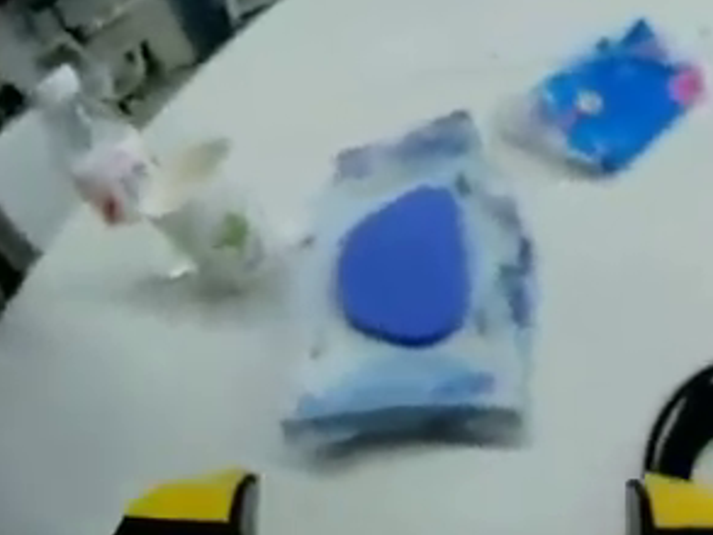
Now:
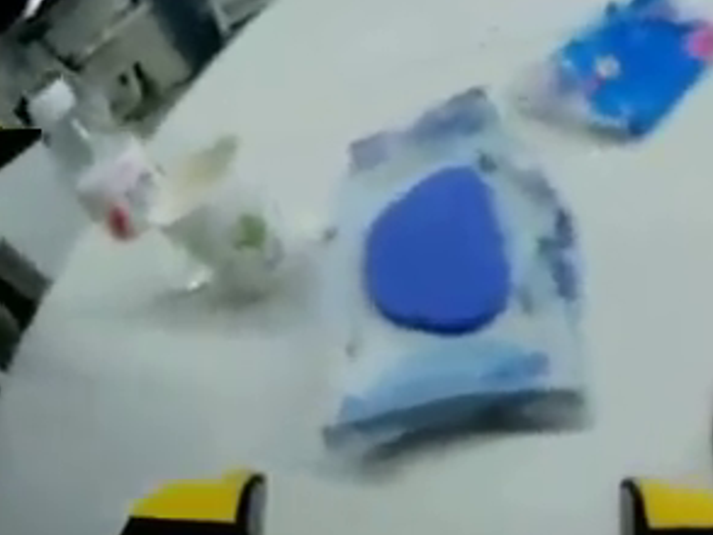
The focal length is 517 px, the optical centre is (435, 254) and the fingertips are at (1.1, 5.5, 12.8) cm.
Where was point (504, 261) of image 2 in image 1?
[467, 282]
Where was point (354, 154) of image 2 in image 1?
[339, 164]
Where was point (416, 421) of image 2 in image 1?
[367, 425]
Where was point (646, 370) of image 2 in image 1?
[586, 399]
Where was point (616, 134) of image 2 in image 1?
[589, 169]
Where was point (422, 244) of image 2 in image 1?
[392, 258]
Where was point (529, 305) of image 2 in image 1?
[483, 327]
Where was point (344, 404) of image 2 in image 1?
[302, 402]
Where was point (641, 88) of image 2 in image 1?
[618, 126]
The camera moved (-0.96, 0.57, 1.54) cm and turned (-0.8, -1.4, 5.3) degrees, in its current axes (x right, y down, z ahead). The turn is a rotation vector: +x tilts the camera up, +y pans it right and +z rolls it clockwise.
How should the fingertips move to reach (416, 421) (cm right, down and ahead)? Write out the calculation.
Match in image 1: (367, 425)
Lens distortion: too large to triangulate
Depth: about 18.9 cm
Right of the camera: about -0.7 cm
Down from the camera: about 6.4 cm
From the fingertips = (right, down, depth) - fingertips = (-0.7, 6.4, 18.9) - (1.1, 5.5, 12.8) = (-1.8, 0.9, 6.1) cm
Would the fingertips close on that exact spot? no
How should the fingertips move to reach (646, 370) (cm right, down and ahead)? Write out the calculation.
Match in image 1: (586, 399)
Lens distortion: too large to triangulate
Depth: about 18.8 cm
Right of the camera: about 8.3 cm
Down from the camera: about 4.6 cm
From the fingertips = (right, down, depth) - fingertips = (8.3, 4.6, 18.8) - (1.1, 5.5, 12.8) = (7.2, -0.9, 6.0) cm
Would the fingertips close on that exact spot? no
